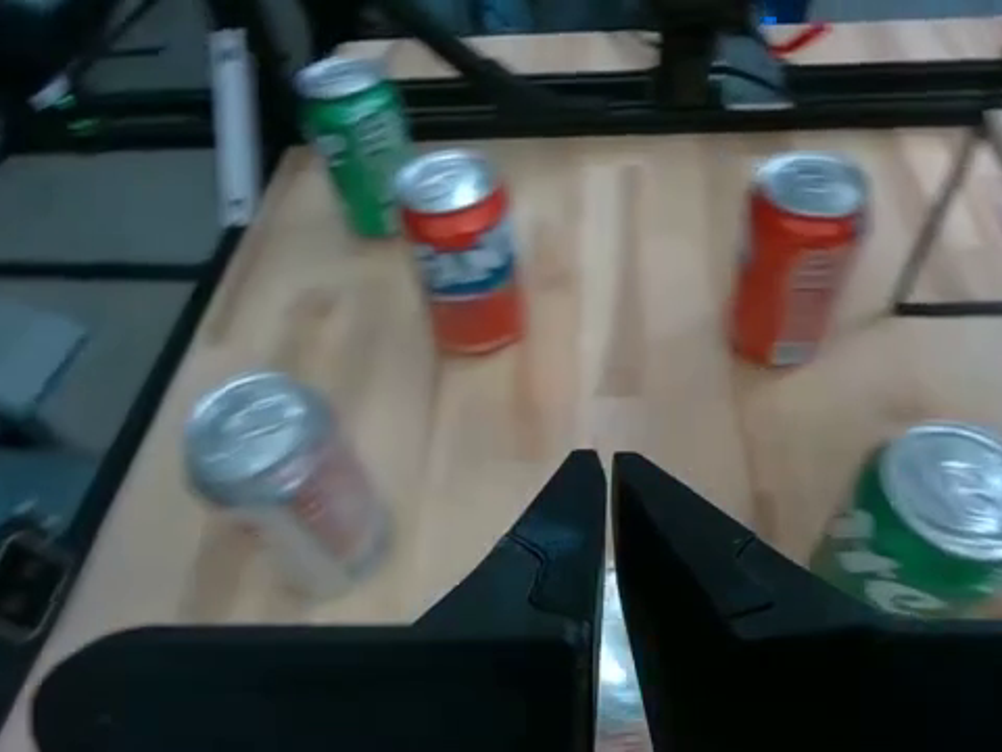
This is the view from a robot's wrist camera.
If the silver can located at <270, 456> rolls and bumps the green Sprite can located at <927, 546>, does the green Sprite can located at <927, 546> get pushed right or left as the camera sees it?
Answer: right
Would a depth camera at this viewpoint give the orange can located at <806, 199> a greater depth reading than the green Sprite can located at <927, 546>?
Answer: yes
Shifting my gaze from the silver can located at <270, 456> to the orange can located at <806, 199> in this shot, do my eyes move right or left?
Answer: right
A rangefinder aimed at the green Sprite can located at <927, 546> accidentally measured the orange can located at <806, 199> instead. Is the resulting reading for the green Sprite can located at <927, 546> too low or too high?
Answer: too high
